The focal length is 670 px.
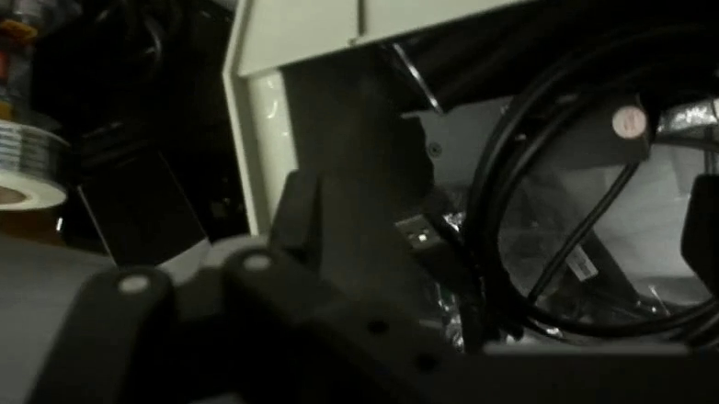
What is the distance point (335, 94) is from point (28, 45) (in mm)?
137

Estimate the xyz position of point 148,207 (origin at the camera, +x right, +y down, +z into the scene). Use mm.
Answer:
(-107, 3, 345)

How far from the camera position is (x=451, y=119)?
231 mm

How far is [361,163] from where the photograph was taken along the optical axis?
0.884ft

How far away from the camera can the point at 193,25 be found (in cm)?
33.2

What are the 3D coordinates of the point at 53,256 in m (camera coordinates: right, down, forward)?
(-0.179, 0.032, 0.404)

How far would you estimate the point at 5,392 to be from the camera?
1.262 feet

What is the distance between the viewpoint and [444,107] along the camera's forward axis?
220 mm

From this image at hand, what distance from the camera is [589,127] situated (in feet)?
0.707

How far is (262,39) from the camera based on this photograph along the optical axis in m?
0.229

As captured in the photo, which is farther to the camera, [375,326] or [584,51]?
[584,51]

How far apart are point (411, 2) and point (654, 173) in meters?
0.148

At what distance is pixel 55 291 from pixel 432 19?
1.015 feet

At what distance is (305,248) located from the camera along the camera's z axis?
127 millimetres

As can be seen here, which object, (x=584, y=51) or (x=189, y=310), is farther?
(x=584, y=51)

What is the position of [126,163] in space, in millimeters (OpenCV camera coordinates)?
(-121, -20, 354)

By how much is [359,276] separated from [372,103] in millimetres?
72

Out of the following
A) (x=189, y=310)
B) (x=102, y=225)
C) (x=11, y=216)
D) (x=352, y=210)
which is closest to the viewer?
(x=189, y=310)

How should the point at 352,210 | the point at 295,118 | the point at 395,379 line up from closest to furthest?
1. the point at 395,379
2. the point at 295,118
3. the point at 352,210

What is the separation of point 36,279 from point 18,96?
0.154m

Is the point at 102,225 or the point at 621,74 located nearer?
the point at 621,74

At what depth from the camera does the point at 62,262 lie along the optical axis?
40.8 cm

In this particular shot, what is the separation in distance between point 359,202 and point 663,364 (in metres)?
0.179
